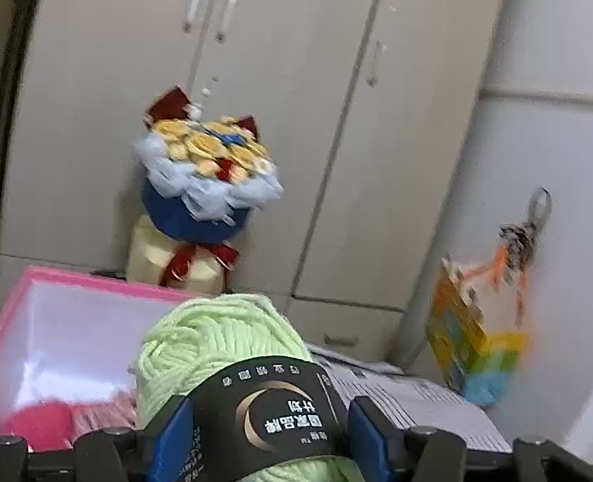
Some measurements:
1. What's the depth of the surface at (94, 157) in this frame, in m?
0.978m
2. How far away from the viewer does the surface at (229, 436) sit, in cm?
13.7cm
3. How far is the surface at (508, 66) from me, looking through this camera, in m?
1.171m
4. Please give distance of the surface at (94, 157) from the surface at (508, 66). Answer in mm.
1031mm
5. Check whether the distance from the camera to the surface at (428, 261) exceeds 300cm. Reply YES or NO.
NO
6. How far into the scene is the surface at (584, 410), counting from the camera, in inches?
28.9in
